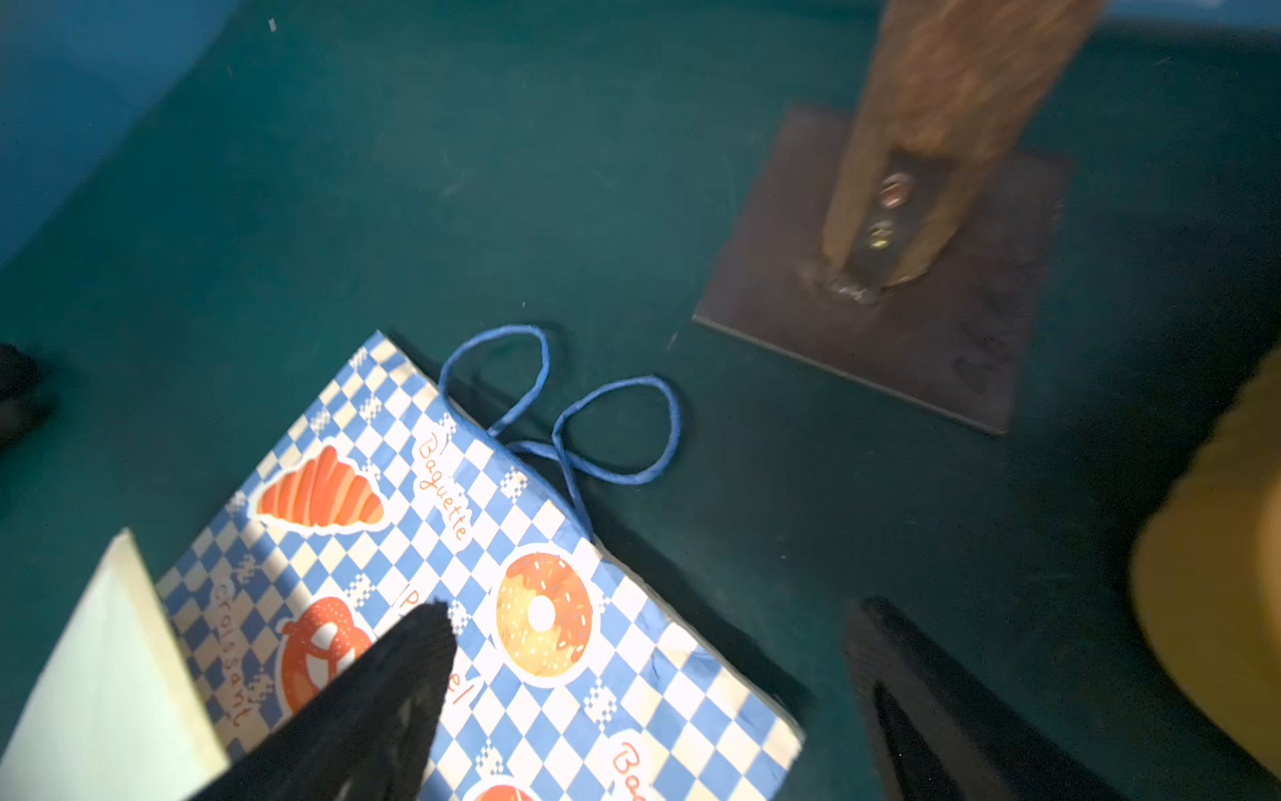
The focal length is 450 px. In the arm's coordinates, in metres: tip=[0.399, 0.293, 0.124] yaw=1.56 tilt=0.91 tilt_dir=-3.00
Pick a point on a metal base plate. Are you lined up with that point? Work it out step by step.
Metal base plate: at (936, 343)
Spot straight below the gripper: (690, 617)
Offset right in the picture ≈ 0.118 m
Offset up in the picture ≈ 0.107 m
Picture right, in the arm's axes = (cos(yaw), sin(yaw)) = (cos(1.56), sin(1.56)) = (0.011, 1.000)
Picture up, in the arm's axes = (-sin(yaw), cos(yaw)) = (-1.000, 0.011)
Move = offset right · picture right + offset up · picture up = 0.118 · (0.011, 1.000) + 0.107 · (-1.000, 0.011) = (-0.106, 0.119) m
New position = tip + move = (0.399, 0.293) + (-0.106, 0.119) = (0.293, 0.412) m
Distance to move = √((-0.106)² + 0.119²) = 0.159 m
Lined up (within 0.02 m)? 0.159 ≥ 0.02, so no
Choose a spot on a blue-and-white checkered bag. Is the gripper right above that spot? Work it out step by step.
Blue-and-white checkered bag: at (389, 512)
Spot straight below the gripper: (690, 617)
Offset right in the picture ≈ -0.144 m
Offset up in the picture ≈ 0.041 m
Picture right, in the arm's axes = (cos(yaw), sin(yaw)) = (cos(1.56), sin(1.56)) = (0.011, 1.000)
Picture up, in the arm's axes = (-sin(yaw), cos(yaw)) = (-1.000, 0.011)
Move = offset right · picture right + offset up · picture up = -0.144 · (0.011, 1.000) + 0.041 · (-1.000, 0.011) = (-0.043, -0.144) m
New position = tip + move = (0.399, 0.293) + (-0.043, -0.144) = (0.356, 0.149) m
Distance to move = √((-0.043)² + (-0.144)²) = 0.150 m
Lined up (within 0.02 m)? 0.150 ≥ 0.02, so no
